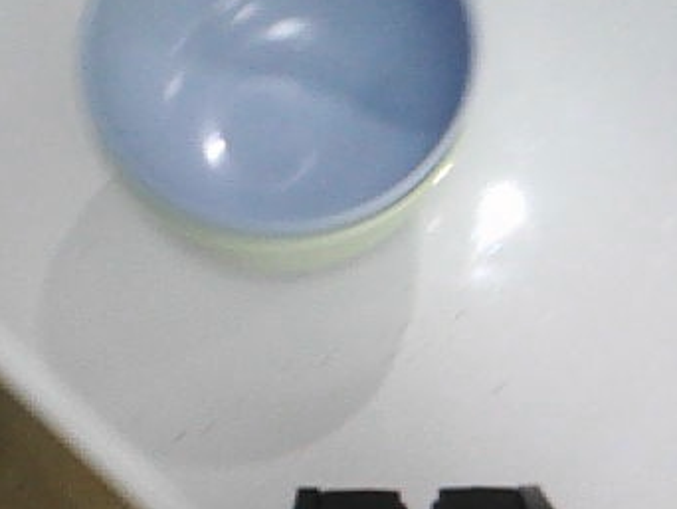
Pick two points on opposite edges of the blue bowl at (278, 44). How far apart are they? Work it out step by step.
Real size ≈ 13.4 cm
Edge pixels: (82, 57), (472, 57)
Apparent size = 472 - 82 = 390 px
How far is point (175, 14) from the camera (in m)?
0.37
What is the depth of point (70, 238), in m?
0.38
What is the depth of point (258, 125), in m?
0.39
